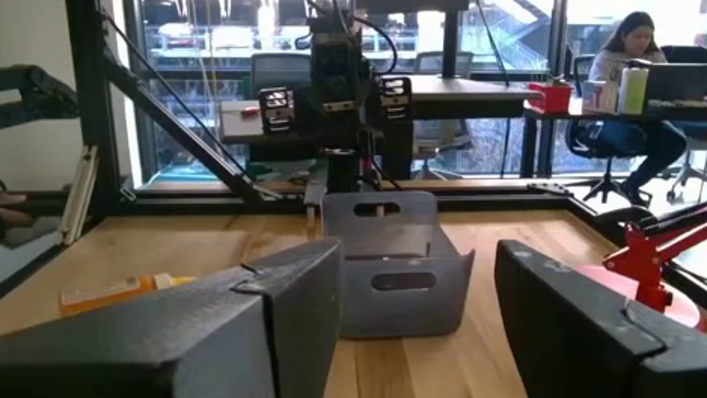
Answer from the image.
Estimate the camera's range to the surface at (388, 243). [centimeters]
60.0
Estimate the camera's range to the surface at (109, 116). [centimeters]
71.9
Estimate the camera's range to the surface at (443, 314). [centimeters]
44.1
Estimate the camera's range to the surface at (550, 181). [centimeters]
86.1
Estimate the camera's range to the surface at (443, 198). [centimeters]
78.8
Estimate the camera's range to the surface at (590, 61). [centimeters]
315.9
